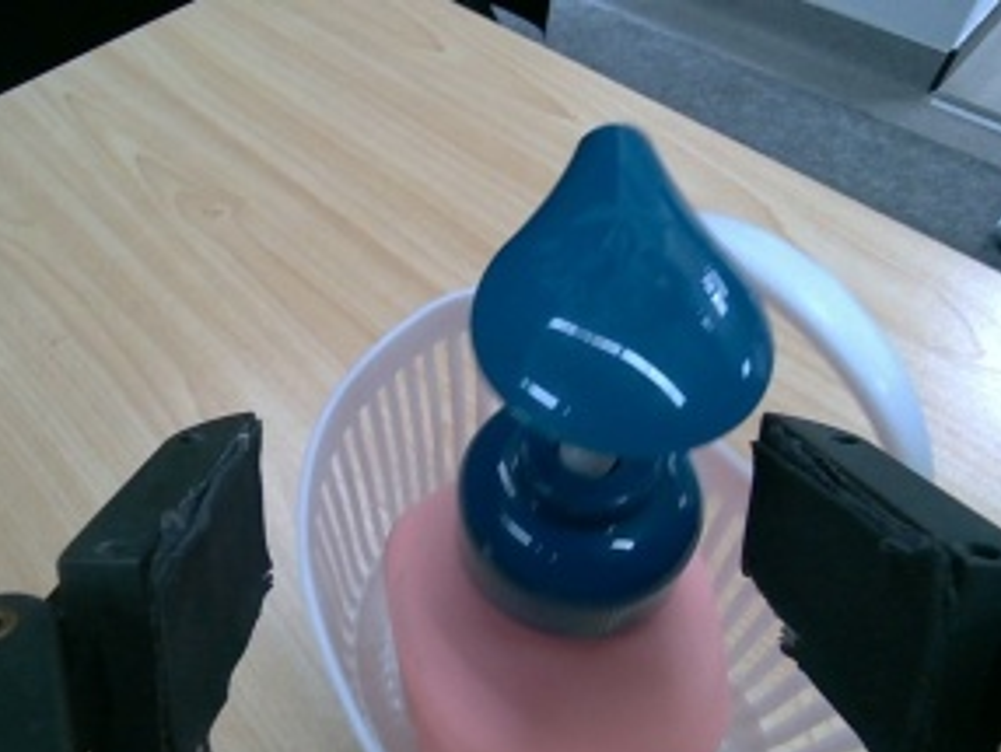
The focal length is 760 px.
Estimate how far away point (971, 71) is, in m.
1.41
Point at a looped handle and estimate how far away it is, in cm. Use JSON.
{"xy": [792, 285], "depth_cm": 12.3}
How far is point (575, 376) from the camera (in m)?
0.08
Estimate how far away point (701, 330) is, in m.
0.08
